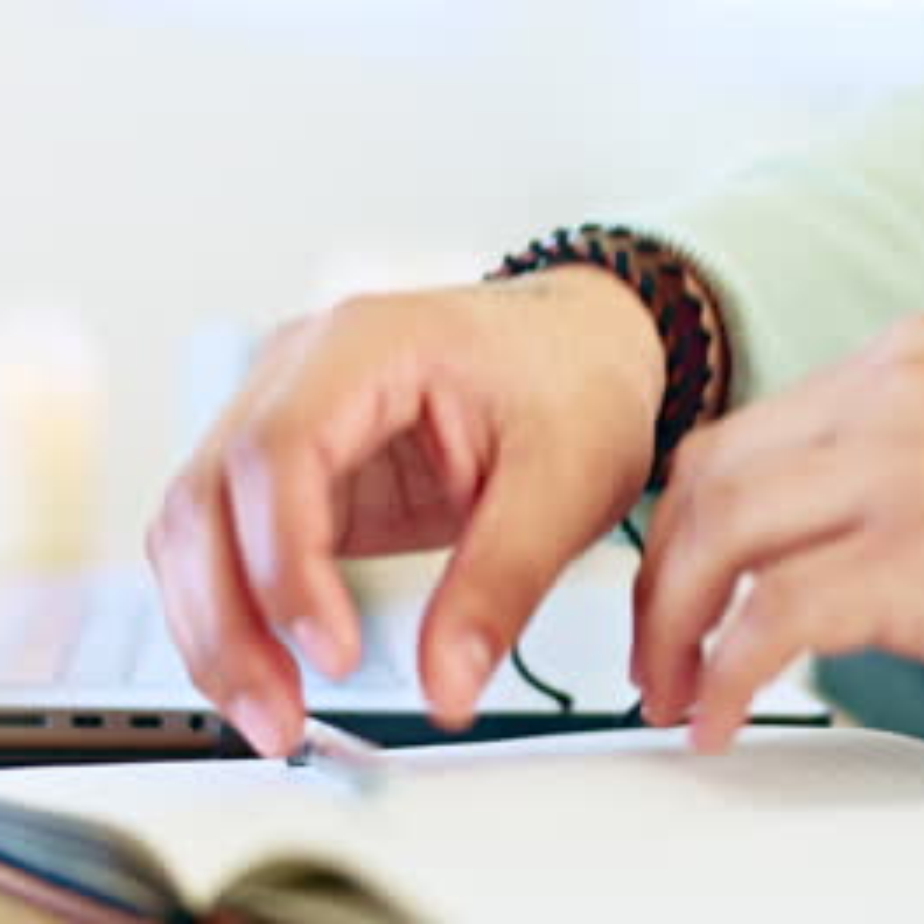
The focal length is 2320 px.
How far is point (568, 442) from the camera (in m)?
0.522
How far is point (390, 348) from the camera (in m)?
0.511
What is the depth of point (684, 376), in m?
0.583
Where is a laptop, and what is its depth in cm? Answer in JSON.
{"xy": [152, 698], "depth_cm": 55.3}
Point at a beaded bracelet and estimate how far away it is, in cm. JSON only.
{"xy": [666, 309], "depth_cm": 58.6}
